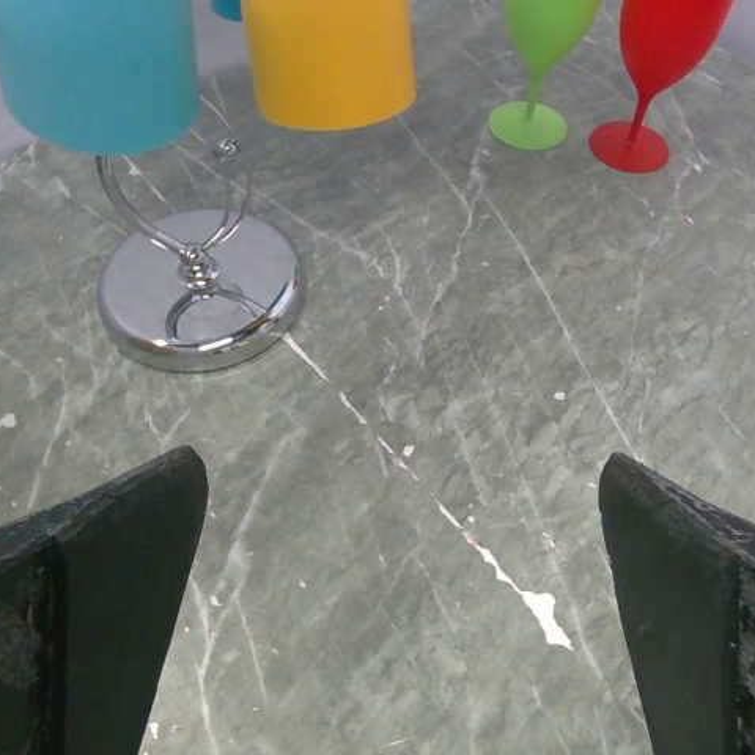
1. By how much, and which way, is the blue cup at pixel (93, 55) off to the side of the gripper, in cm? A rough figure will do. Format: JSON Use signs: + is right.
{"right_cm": -12}
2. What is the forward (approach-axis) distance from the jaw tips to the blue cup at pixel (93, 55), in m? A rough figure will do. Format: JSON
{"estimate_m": 0.18}
